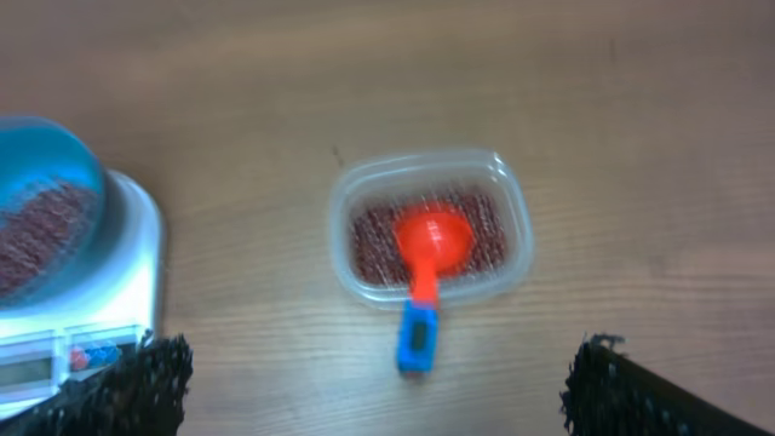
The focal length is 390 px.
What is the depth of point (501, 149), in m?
0.424
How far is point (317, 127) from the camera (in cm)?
44.8
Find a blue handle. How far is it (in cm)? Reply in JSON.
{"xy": [420, 319], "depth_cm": 27.7}
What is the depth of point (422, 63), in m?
0.474
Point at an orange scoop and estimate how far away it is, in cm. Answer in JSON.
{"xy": [434, 234], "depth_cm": 34.3}
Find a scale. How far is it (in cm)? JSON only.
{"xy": [68, 332], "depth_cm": 35.5}
